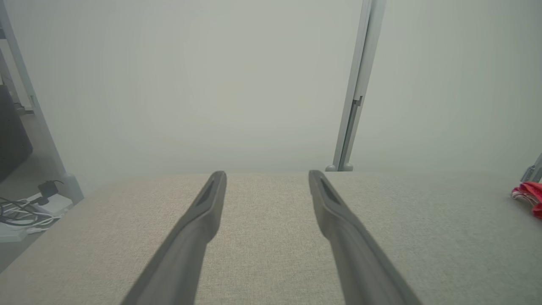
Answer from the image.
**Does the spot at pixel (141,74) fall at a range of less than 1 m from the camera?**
Yes

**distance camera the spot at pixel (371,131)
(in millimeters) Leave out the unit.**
782

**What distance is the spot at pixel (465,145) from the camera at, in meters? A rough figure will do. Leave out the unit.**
0.83

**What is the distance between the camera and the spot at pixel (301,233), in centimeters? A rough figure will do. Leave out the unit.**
31

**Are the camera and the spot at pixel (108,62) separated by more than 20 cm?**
Yes

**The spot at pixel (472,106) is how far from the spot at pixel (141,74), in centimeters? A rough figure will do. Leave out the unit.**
116

